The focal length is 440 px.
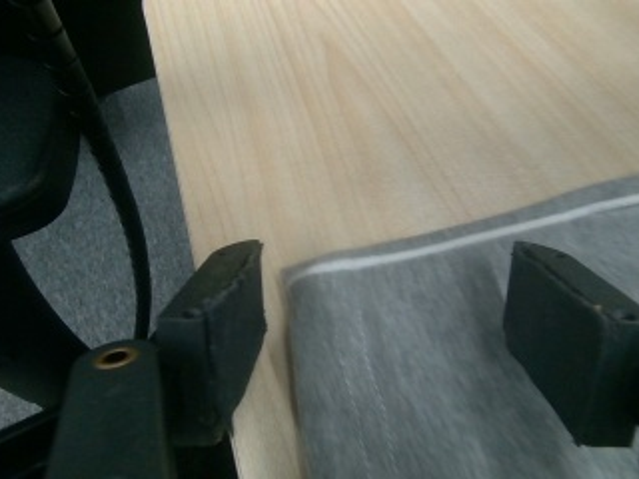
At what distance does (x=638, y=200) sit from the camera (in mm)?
121

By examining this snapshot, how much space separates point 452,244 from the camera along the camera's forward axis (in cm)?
12.1

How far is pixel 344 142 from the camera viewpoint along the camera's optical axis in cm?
14.6

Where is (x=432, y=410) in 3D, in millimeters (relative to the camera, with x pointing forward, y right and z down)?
(100, 26, 40)

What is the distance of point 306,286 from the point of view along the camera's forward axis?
120 mm

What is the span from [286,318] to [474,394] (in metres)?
0.051

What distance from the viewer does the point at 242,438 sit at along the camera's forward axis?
0.311 ft

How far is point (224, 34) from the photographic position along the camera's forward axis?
7.26 inches

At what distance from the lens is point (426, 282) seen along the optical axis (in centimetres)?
11.6

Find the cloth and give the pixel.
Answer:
(442, 360)

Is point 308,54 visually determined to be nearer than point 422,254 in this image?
No

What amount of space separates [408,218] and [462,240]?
0.017m

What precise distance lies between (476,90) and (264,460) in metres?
0.134

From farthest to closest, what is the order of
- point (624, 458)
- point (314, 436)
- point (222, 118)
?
point (222, 118), point (314, 436), point (624, 458)

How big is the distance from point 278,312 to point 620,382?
0.080 m

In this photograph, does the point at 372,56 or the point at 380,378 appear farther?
the point at 372,56

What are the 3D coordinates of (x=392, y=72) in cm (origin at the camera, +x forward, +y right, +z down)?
(16.1, 2.7, -6.2)

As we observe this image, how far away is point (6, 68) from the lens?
0.193 meters
